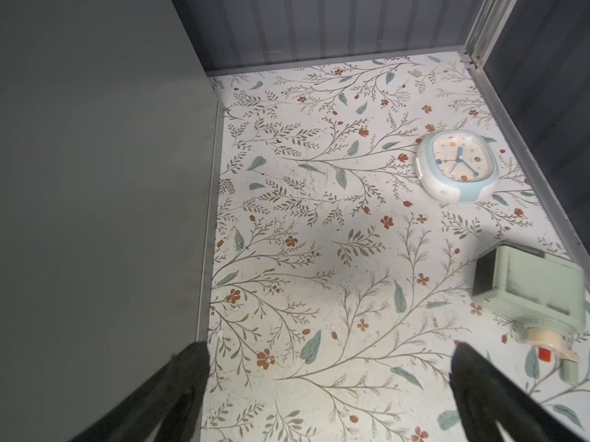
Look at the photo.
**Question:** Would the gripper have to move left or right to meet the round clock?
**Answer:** right

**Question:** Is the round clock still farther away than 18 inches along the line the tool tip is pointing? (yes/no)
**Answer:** No

